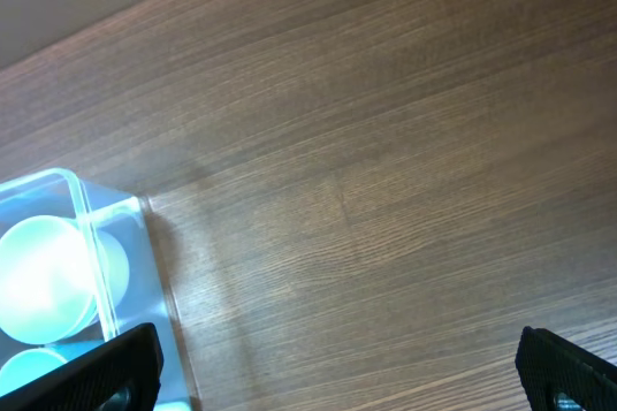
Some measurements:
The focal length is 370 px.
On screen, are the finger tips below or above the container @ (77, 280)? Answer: The finger tips appear below the container @ (77, 280) in the picture.
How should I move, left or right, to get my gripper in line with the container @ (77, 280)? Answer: Left, judging by the image.
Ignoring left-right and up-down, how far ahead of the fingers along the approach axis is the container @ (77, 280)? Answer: 25.0 centimeters along the approach axis.
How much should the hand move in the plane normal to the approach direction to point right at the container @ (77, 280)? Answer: The gripper should go 28.9 centimeters left and 16.4 centimeters down.
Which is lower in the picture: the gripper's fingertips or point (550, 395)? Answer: Point (550, 395) is lower in the picture.
